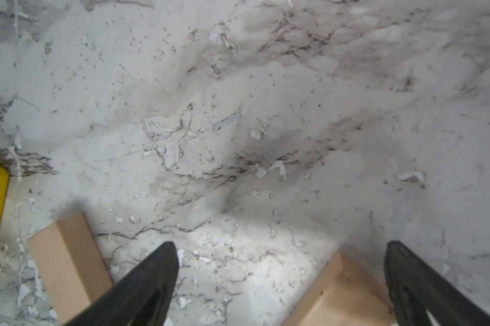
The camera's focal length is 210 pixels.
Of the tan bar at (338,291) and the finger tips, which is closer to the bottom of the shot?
The tan bar at (338,291)
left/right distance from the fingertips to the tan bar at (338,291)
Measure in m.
Right by 0.027 meters
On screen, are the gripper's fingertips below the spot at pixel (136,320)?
No
